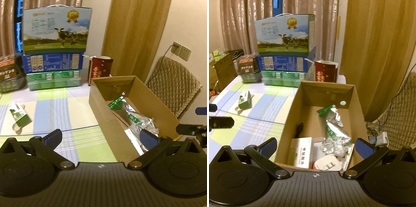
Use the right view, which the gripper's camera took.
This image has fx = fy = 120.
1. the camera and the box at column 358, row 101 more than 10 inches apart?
yes
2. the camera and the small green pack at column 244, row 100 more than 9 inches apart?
yes
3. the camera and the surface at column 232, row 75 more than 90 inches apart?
no
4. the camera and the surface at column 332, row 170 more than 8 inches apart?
yes
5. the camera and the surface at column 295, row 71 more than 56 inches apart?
no
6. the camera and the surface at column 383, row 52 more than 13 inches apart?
yes
